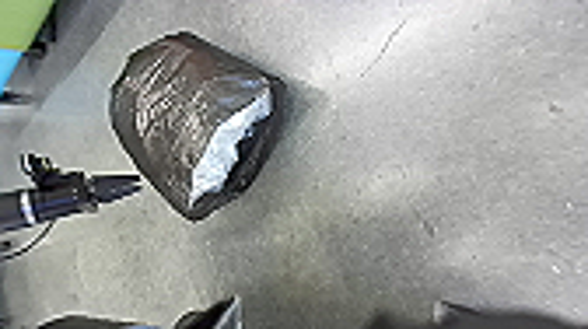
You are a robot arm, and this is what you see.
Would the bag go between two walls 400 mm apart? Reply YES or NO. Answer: YES
